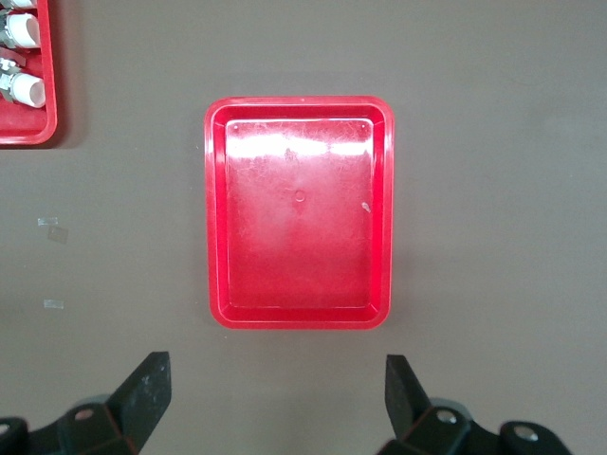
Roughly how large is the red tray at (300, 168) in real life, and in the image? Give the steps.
Physical span ≈ 32.9 cm
Opposite edges: (299, 98), (299, 328)
Apparent span = 328 - 98 = 230 px
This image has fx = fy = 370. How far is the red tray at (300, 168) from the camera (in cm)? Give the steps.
Depth = focal length · physical span / apparent span = 370 · 32.9 / 230 = 52.9 cm
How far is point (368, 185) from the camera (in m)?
0.543
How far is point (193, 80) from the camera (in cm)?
53.4
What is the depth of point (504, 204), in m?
0.543
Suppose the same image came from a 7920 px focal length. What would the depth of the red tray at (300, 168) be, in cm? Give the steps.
Depth = focal length · physical span / apparent span = 7920 · 32.9 / 230 = 1132.9 cm
